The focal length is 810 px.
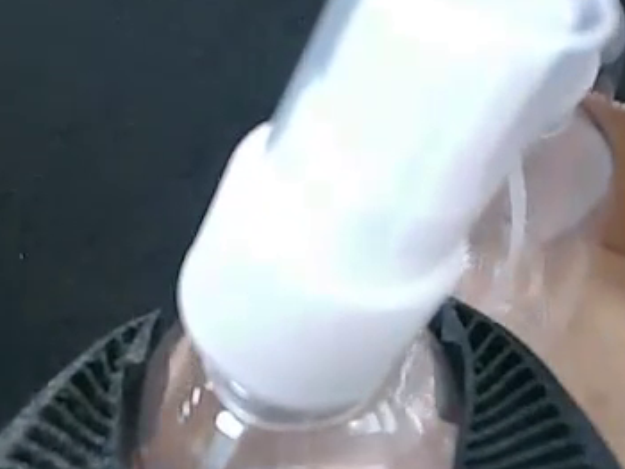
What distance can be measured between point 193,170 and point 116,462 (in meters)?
0.171

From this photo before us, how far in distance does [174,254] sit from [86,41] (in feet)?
0.366

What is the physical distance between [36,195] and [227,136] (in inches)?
2.55

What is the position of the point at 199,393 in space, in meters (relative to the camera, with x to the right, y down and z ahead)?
(-0.016, 0.022, 0.113)

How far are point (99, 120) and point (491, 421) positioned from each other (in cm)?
20.9

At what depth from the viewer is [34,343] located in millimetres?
225

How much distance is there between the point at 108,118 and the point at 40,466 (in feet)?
0.656

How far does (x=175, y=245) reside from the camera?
244 mm

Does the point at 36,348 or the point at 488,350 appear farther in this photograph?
the point at 36,348

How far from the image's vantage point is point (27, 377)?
0.219 metres

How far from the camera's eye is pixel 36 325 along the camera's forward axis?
22.9cm

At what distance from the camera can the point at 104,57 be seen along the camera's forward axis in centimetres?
30.0

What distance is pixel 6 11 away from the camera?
322 mm

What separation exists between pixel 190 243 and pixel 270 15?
11.1cm

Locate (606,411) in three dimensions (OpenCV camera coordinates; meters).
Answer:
(0.072, 0.044, 0.203)

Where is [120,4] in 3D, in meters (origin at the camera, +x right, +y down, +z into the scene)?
(-0.076, -0.091, 0.320)

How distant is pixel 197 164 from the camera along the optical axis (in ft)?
0.866

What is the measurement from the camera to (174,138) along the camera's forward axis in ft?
0.893

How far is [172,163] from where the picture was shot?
26.5 centimetres
